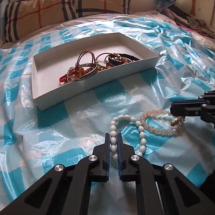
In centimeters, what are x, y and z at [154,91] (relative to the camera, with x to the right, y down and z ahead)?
(9.4, -3.2, 20.3)

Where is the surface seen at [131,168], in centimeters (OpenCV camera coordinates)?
(1.7, 4.4, 6.9)

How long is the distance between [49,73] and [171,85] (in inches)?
11.40

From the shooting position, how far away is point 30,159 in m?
0.100

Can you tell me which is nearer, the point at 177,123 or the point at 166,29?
the point at 177,123

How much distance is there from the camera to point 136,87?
0.209m

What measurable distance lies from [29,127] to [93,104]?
118 mm

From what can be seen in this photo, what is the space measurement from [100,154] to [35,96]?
15.4 centimetres

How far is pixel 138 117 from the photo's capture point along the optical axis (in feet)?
0.535

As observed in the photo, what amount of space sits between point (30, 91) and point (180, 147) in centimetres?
28.8

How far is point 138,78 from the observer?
0.745 ft

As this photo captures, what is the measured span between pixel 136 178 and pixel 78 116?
0.414 feet

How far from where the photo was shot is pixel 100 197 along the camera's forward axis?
0.078 meters

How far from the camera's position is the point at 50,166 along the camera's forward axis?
98mm

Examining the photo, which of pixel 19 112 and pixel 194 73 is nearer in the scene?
pixel 19 112

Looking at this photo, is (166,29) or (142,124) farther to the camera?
(166,29)

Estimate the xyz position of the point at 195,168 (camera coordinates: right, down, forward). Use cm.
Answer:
(11.2, 7.9, 8.9)

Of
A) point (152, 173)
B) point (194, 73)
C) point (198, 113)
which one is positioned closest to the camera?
point (152, 173)

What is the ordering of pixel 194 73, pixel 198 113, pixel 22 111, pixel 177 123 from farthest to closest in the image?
pixel 194 73
pixel 22 111
pixel 177 123
pixel 198 113

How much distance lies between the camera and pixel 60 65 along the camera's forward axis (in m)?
0.252

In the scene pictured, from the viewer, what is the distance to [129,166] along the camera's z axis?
7.1 centimetres

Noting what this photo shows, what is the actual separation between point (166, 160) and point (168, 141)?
0.088 feet

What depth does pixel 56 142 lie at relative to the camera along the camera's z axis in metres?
0.133
